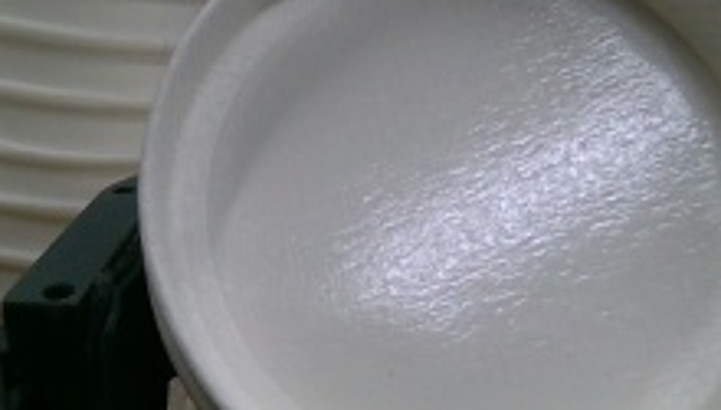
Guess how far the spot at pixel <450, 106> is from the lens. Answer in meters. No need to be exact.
around 0.09m

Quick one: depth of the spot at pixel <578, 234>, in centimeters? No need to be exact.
around 8cm

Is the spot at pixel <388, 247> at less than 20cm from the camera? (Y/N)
Y

